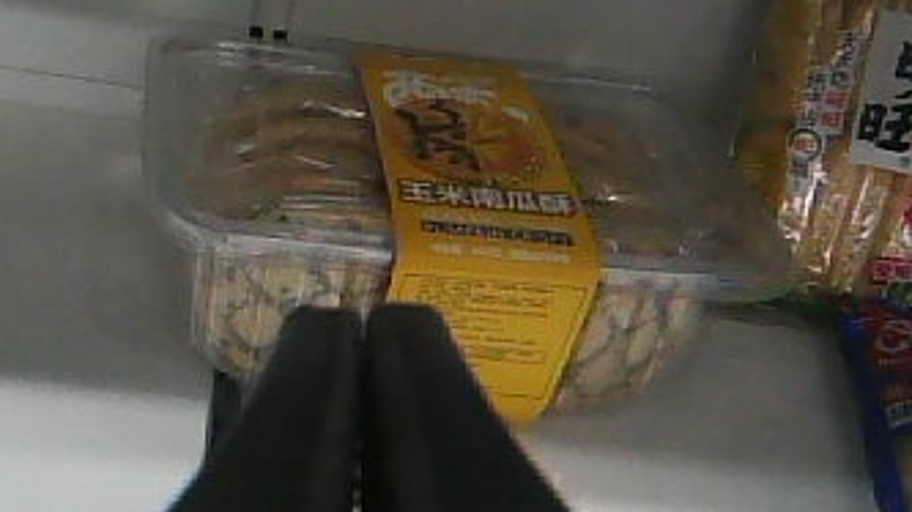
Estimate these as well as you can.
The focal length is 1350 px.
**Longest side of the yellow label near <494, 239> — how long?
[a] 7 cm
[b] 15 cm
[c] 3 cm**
b

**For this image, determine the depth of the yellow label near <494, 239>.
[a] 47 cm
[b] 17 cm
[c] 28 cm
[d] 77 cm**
a

